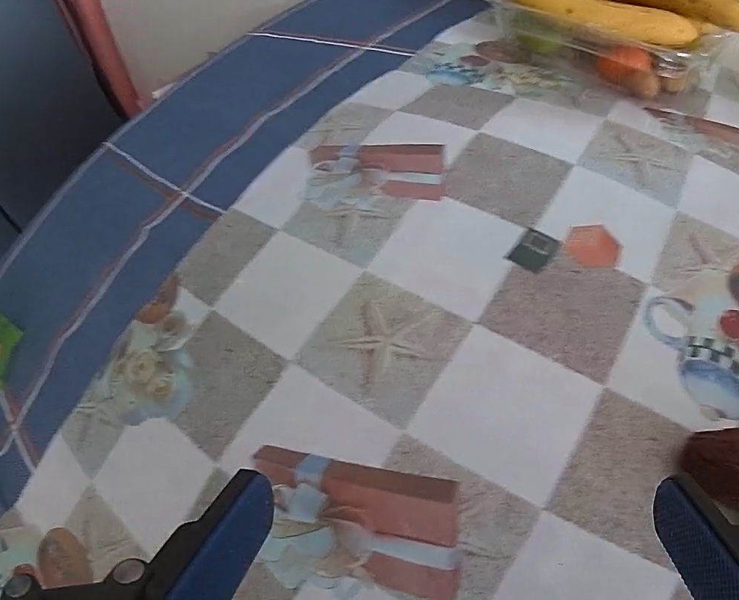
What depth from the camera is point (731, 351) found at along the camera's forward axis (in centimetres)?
17.2

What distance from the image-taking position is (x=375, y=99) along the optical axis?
1.114 feet

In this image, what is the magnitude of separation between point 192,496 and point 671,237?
0.940 feet

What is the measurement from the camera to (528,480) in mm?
169

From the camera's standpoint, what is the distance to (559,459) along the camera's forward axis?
17.0 cm

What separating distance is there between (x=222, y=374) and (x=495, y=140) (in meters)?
0.219

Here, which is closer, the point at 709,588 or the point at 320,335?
the point at 709,588

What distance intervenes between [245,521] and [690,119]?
37.5cm

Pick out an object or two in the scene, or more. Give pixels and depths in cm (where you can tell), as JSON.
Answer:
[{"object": "checked tablecloth", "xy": [452, 276], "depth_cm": 23.2}, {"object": "clear dish", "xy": [601, 36]}]

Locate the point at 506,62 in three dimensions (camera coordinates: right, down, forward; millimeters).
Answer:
(109, -210, 349)

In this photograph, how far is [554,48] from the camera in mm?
325

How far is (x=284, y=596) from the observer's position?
0.164 meters

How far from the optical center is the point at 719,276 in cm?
19.4

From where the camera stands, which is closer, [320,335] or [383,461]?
[383,461]

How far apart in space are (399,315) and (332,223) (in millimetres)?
79

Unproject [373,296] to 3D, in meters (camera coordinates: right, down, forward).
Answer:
(0.002, -0.002, 0.236)

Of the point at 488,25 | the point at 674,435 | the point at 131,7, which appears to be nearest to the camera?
the point at 674,435

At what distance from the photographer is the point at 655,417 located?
0.552ft
